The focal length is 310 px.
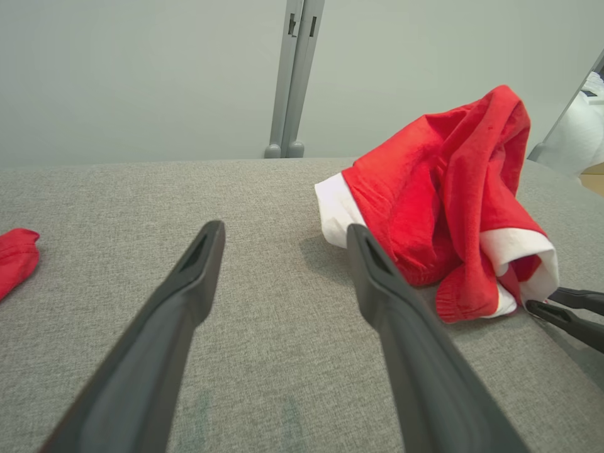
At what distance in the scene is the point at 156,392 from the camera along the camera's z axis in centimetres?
6.0

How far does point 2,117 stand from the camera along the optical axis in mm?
383

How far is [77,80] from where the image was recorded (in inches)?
16.05

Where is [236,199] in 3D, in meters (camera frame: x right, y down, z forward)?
(-0.061, -0.025, 0.280)

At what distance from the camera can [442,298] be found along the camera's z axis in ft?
0.72

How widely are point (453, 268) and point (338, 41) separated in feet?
1.66

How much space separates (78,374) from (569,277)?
0.39 m

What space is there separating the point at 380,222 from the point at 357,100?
1.754ft

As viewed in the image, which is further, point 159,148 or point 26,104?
point 159,148

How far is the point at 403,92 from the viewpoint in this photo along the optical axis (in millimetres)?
696

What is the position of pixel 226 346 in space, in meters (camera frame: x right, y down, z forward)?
(-0.044, 0.069, 0.175)

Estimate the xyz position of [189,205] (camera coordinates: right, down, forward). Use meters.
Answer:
(-0.098, -0.018, 0.260)

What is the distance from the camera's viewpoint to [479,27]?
65.6cm

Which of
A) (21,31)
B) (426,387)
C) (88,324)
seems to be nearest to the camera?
(426,387)

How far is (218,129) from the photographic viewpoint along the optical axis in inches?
22.85

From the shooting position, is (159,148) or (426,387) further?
(159,148)

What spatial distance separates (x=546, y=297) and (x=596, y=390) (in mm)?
65

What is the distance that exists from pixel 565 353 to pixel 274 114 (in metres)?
0.56

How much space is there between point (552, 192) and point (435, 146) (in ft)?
1.05

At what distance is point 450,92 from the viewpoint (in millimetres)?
741

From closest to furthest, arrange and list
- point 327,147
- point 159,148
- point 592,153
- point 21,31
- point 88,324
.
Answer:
point 88,324
point 21,31
point 159,148
point 327,147
point 592,153

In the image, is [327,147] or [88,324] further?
[327,147]

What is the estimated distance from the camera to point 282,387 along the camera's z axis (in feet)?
0.54
